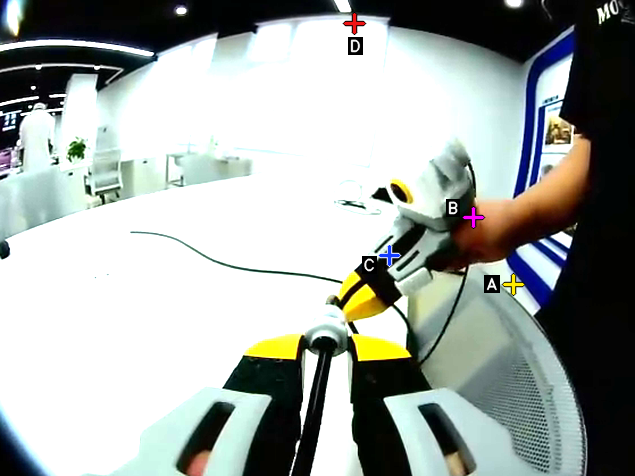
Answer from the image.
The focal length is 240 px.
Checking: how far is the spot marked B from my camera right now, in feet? Around 0.7ft
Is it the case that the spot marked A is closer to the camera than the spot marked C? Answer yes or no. No
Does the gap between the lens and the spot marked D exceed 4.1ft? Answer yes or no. Yes
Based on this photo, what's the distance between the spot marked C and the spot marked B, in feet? Around 0.3ft
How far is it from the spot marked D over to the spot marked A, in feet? Around 10.3ft
